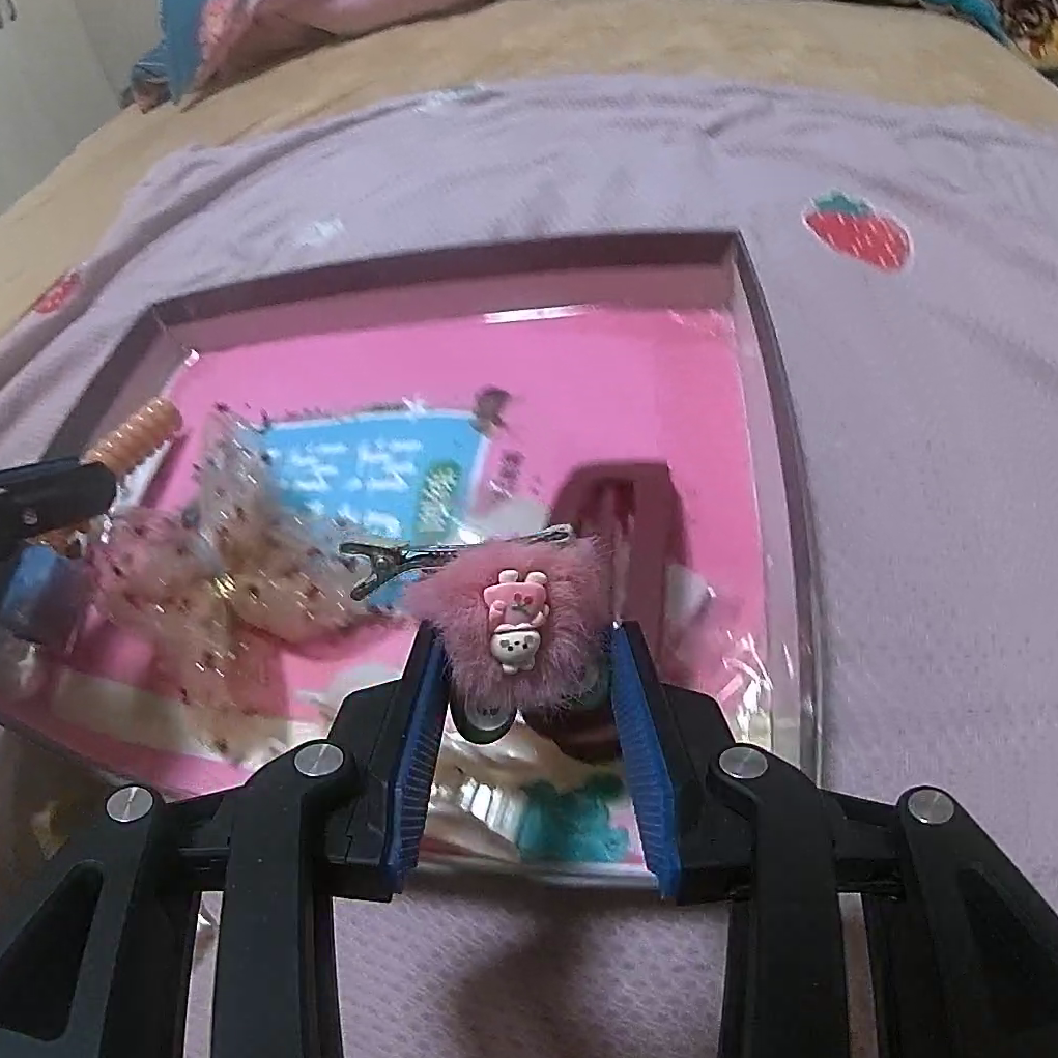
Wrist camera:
Query: To grasp the fluffy pink pom-pom clip at pixel (x=520, y=613), what opening width is needed (centimeters)? A rough figure will do.
Result: about 3 cm
Query: Which of the purple bedspread at pixel (x=1032, y=519) and the fluffy pink pom-pom clip at pixel (x=520, y=613) is at the front, depth-wise?
Result: the fluffy pink pom-pom clip
